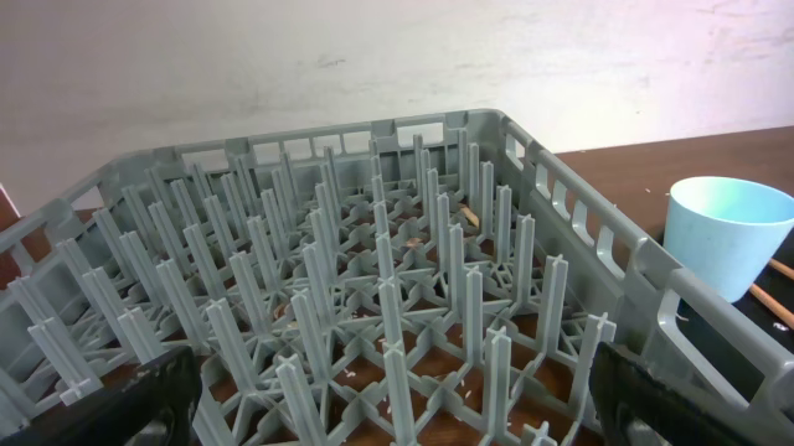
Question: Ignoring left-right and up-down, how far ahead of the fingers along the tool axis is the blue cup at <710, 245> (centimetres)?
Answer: 18.4

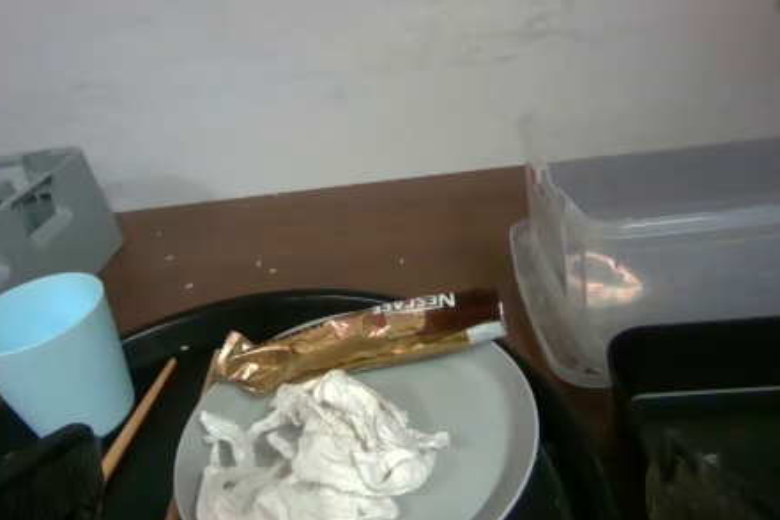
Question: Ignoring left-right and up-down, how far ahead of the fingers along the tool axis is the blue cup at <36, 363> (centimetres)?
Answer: 17.1

